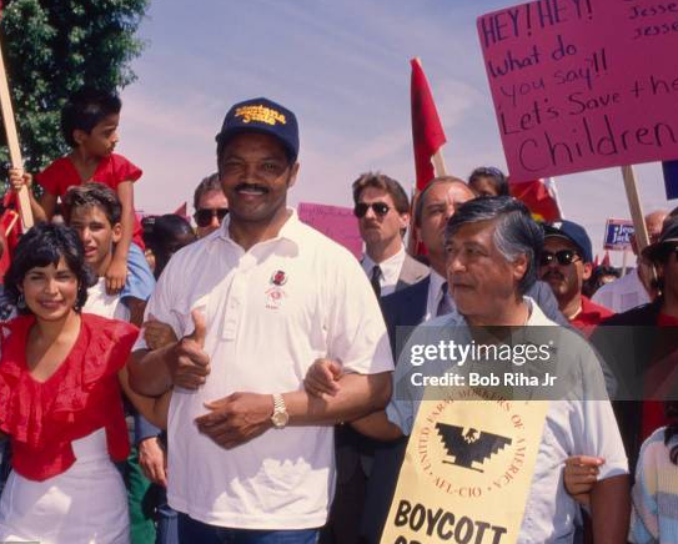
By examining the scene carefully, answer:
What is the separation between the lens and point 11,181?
3.93 m

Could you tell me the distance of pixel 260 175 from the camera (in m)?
2.51

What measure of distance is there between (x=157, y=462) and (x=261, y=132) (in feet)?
4.64

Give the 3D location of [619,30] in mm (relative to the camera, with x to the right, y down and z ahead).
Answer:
(1576, -1356, 4070)

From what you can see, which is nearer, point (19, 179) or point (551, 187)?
point (19, 179)

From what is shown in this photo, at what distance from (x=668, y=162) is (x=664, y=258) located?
1.49 metres

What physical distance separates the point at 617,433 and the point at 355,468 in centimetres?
174

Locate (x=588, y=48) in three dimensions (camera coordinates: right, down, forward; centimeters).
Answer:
(144, -129, 418)

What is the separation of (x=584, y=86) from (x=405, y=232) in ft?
4.91

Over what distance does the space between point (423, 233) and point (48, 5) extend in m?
14.4

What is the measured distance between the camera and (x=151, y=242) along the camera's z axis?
5191 mm

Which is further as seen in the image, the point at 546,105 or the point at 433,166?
the point at 433,166

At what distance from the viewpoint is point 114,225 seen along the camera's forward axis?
3.66 meters

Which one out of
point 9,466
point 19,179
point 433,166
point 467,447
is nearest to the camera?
point 467,447

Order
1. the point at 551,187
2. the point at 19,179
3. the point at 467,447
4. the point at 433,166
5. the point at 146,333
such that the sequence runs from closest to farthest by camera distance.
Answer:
the point at 467,447, the point at 146,333, the point at 19,179, the point at 433,166, the point at 551,187

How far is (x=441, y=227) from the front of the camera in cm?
363

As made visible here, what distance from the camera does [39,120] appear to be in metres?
14.7

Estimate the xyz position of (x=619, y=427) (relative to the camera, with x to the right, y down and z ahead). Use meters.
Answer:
(1.04, 0.57, 2.70)

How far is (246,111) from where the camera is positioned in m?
2.50

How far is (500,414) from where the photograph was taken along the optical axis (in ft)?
6.73

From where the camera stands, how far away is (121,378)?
9.04 feet

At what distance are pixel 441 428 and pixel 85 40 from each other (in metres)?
15.6

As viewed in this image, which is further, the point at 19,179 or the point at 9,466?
the point at 19,179
